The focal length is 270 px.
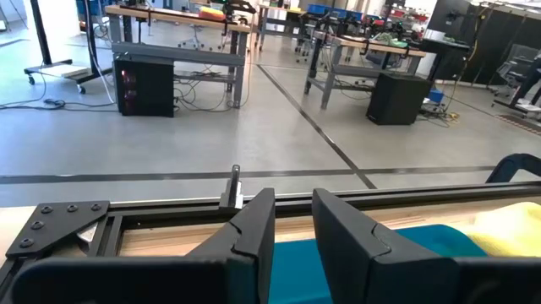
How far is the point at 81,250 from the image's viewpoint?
0.24m

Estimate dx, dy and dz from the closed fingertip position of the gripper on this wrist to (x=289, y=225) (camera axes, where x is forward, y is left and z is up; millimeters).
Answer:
(211, -10, -63)

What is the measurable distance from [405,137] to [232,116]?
1912mm

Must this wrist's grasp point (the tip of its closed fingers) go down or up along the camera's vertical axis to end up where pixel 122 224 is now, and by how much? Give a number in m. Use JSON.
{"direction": "down", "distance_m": 0.050}

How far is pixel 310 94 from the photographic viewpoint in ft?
12.70

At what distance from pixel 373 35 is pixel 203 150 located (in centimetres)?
262.4

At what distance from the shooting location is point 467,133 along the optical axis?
11.512ft

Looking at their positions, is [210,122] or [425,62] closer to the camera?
[210,122]

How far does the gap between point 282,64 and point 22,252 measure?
504.1cm

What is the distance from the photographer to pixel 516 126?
13.533 ft

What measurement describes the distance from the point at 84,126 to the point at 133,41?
3.465ft

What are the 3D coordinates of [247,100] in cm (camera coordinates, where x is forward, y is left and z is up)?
(324.6, 29.7, 63.7)

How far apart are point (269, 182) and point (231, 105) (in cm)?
143.9

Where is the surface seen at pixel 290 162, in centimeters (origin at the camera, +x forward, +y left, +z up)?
(220.3, -14.5, -6.3)

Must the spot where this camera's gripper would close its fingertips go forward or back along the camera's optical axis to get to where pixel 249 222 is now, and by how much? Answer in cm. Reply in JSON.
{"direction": "back", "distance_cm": 3.6}

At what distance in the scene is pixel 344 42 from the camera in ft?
10.11

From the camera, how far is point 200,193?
170.2cm

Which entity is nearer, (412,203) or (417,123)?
(412,203)

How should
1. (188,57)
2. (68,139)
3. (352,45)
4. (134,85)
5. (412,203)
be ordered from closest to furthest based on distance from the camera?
1. (412,203)
2. (68,139)
3. (134,85)
4. (188,57)
5. (352,45)

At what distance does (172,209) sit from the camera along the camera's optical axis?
0.29 metres

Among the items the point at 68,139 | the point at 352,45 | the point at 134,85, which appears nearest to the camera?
the point at 68,139

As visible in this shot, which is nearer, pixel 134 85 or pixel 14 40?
pixel 134 85

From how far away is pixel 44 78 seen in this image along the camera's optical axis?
2868 mm

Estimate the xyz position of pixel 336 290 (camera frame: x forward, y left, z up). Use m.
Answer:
(0.078, -0.018, -0.039)

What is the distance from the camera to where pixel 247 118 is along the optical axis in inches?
110.64

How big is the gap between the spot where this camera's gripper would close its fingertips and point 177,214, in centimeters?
21.7

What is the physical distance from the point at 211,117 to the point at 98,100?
109.9cm
